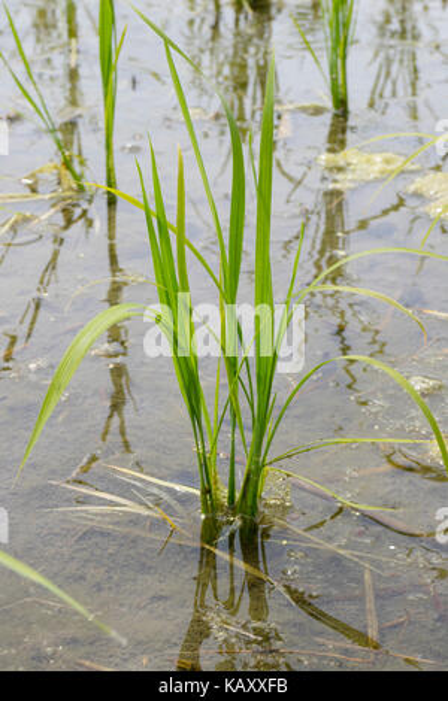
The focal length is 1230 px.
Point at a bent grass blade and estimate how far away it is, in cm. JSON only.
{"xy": [75, 363], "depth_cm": 86.5}
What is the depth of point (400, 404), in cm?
116.7
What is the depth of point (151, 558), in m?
0.99
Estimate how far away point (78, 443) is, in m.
1.11
